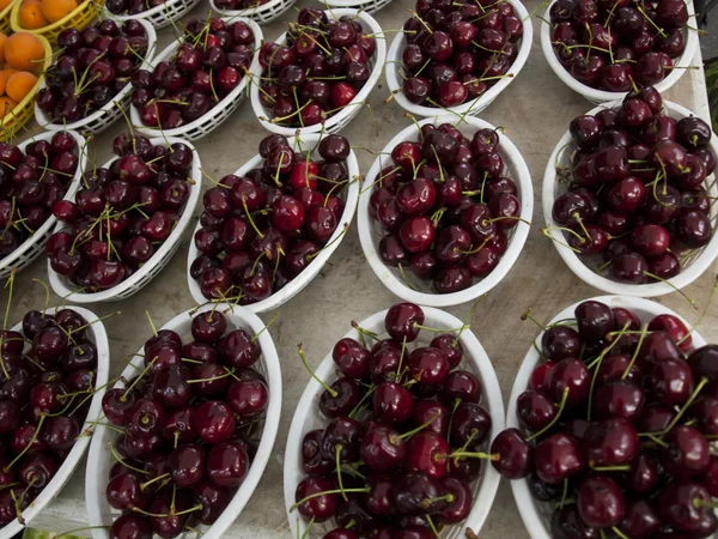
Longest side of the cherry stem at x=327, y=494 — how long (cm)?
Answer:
It comes to about 4.6 cm.
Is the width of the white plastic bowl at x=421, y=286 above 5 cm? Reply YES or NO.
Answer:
YES
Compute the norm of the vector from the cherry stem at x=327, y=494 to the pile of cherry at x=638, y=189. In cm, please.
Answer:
My estimate is 27.1 cm.
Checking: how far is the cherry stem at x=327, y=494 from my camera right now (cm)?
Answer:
I'd say 41.1 cm.
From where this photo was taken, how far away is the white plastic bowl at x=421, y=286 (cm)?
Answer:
About 50.5 cm from the camera.
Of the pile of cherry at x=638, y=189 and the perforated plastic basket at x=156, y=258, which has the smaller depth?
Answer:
Looks like the pile of cherry.
